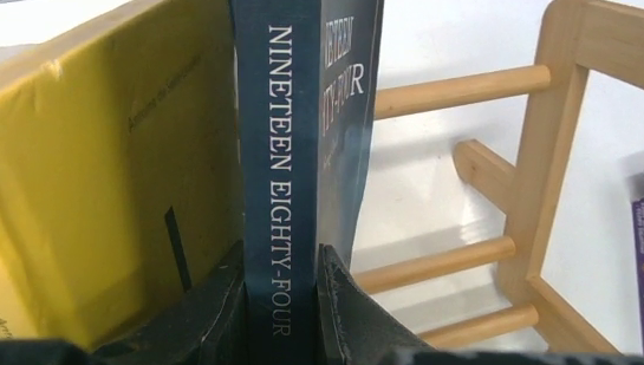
Q: The spot at (x=428, y=5): less than 30 cm from camera?
A: No
Q: Answer this for the image: the spot at (x=424, y=155) closer to the camera than the spot at (x=102, y=317)?
A: No
Q: Checking: how far is the spot at (x=450, y=20) from my camera right now? No need to be exact.
A: 44 cm, roughly.
